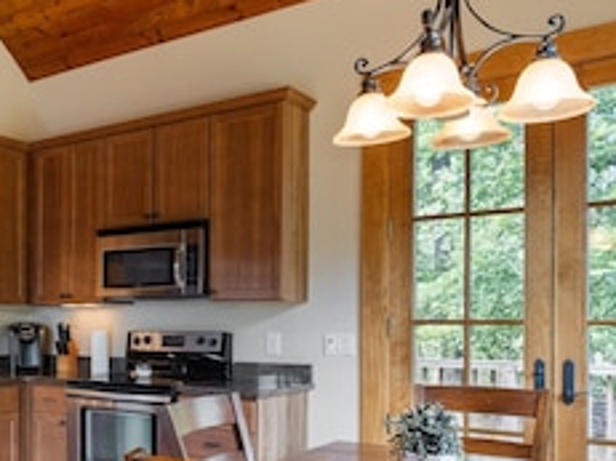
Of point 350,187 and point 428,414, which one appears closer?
point 428,414

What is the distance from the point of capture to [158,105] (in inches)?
187

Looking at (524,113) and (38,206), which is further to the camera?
(38,206)

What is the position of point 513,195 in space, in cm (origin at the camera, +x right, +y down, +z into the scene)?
(87, -13, 375)

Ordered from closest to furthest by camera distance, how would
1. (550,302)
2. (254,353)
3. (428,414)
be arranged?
(428,414) → (550,302) → (254,353)

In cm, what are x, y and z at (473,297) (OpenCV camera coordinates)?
(73, 33, 377)

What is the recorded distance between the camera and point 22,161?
4.80 m

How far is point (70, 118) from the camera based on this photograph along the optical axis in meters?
5.10

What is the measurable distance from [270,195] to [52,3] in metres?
1.91

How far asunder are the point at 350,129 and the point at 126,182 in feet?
8.44

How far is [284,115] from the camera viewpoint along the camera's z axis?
161 inches

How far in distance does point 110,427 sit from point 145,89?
213cm

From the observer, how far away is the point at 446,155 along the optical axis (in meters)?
3.94

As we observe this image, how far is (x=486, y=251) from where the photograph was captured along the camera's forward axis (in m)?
3.76

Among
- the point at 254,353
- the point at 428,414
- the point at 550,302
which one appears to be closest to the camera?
the point at 428,414

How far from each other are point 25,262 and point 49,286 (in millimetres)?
261

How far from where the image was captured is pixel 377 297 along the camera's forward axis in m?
3.94

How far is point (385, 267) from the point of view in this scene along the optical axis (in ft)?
12.9

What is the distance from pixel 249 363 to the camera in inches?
170

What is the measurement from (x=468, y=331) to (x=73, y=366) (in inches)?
98.2

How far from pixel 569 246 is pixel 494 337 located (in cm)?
49

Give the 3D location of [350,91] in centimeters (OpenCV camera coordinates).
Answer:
(18, -69, 416)

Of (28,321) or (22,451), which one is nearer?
(22,451)
